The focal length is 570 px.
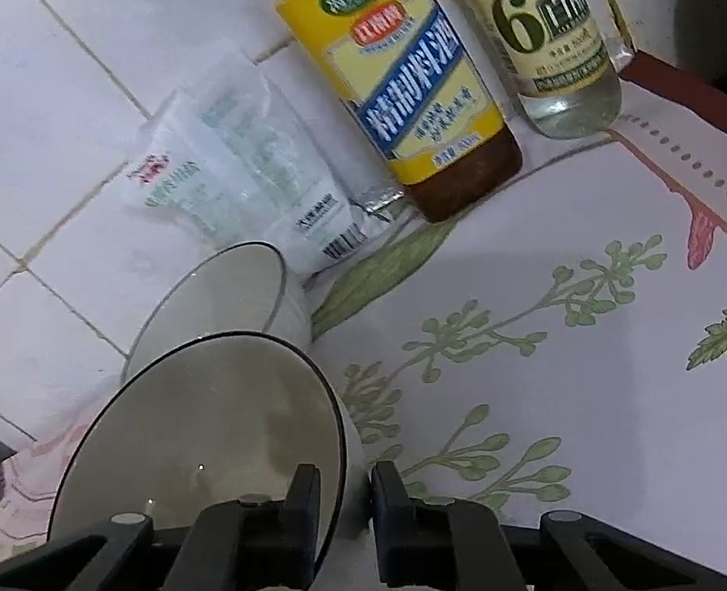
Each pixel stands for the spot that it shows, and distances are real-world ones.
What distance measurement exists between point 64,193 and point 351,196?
19.4cm

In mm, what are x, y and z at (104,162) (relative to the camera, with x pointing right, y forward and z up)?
(-169, 344, 90)

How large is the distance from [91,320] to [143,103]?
7.01 inches

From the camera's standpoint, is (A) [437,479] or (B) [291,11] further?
(B) [291,11]

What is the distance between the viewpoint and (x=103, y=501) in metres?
0.168

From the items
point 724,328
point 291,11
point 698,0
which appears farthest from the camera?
point 698,0

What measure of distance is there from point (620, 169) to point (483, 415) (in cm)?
16.1

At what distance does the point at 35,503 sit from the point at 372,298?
32.6cm

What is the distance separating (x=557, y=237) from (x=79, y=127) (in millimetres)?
294

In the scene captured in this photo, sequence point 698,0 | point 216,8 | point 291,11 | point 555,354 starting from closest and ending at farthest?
point 555,354, point 291,11, point 216,8, point 698,0

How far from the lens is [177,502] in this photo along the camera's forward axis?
0.179m

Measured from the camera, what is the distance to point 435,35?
0.916 ft

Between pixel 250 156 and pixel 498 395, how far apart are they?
19.7 cm

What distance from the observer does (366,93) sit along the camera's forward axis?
29.0 cm

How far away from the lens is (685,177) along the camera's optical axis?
0.259 meters

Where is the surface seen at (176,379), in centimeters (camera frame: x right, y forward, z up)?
(-6.3, 18.5, -2.8)

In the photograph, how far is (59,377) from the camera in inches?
17.08

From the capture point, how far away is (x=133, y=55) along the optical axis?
30.8 centimetres

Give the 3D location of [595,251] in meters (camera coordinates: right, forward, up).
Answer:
(0.112, 0.262, 0.023)

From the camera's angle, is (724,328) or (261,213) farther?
(261,213)

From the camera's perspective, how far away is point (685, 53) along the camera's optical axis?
1.178 feet

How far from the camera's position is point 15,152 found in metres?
0.323

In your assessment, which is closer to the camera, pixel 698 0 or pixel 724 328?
pixel 724 328
